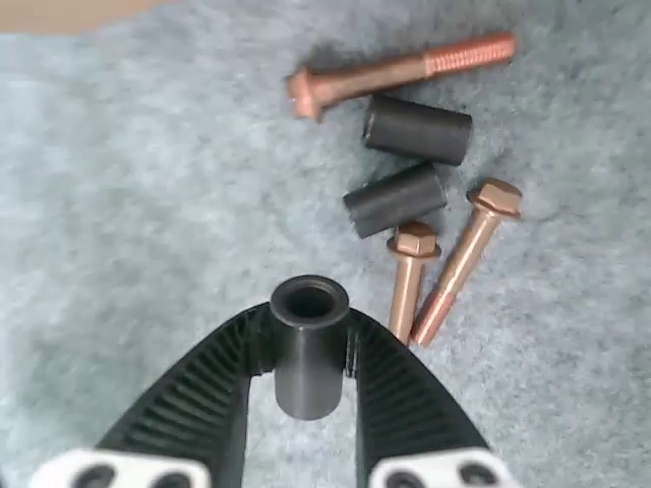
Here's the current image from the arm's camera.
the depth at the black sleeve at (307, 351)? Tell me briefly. Looks like 10.9cm.
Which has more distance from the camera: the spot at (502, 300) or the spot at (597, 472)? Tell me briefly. The spot at (597, 472), I'd say.
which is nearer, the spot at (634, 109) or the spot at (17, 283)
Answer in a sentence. The spot at (634, 109) is nearer the lens.
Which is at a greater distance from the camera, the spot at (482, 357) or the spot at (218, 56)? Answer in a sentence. The spot at (482, 357) lies farther out.
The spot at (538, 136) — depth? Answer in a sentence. I'd estimate 16.6cm.
